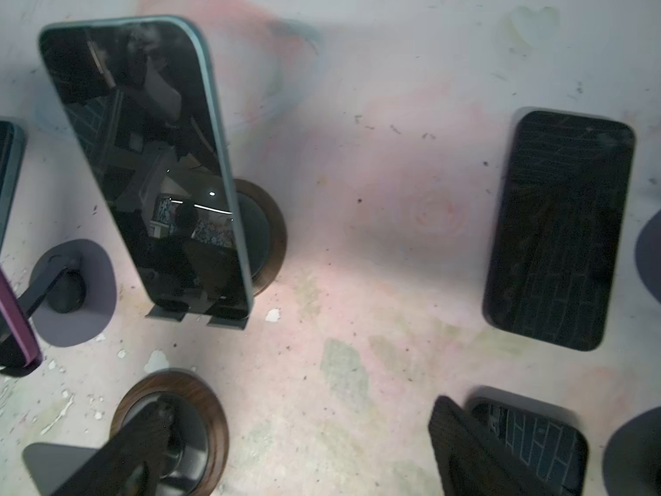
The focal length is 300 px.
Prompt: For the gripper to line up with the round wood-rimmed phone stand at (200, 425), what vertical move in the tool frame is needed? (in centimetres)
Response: down 11.9 cm

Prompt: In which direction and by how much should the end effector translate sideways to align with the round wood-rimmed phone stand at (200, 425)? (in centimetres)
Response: left 6.6 cm

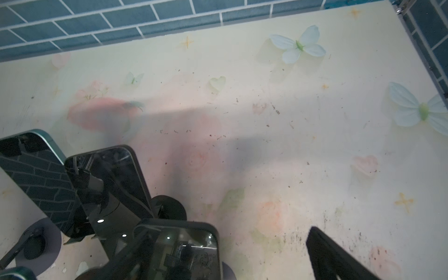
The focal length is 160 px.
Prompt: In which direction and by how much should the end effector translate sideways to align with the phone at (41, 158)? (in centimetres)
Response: left 21.0 cm

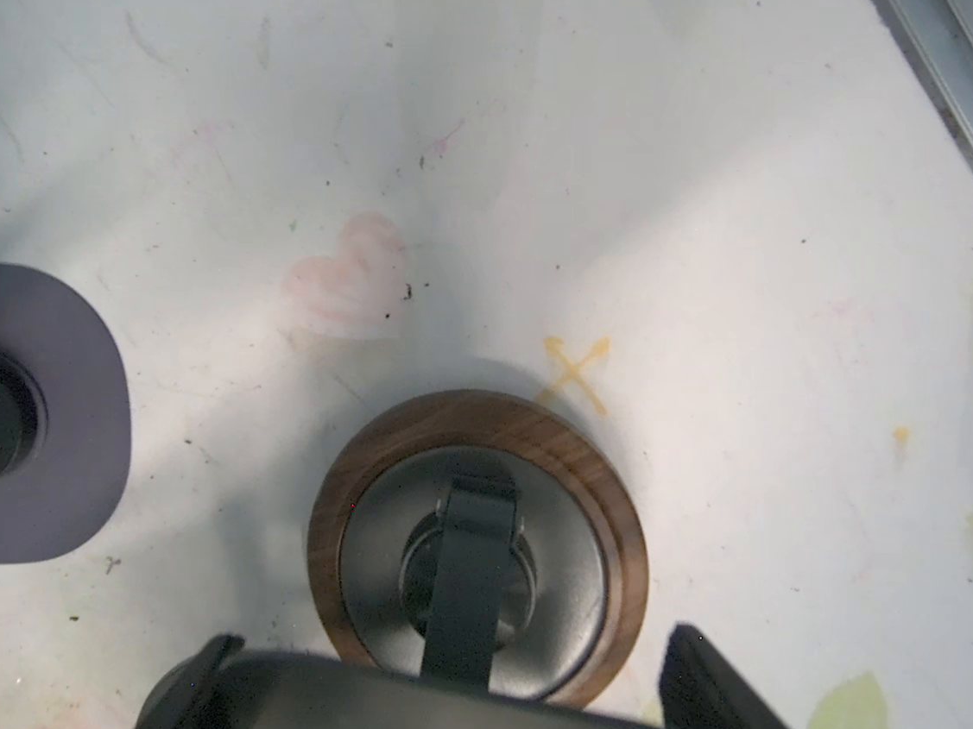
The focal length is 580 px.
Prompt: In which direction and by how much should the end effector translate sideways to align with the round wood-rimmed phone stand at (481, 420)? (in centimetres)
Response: right 1.1 cm

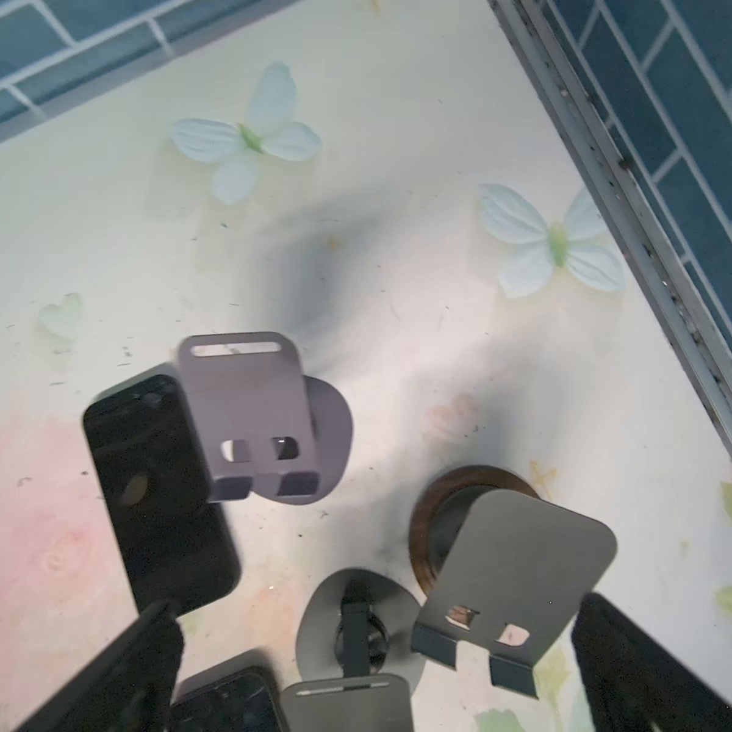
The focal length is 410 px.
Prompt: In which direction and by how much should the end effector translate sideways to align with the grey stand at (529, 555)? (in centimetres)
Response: right 7.6 cm

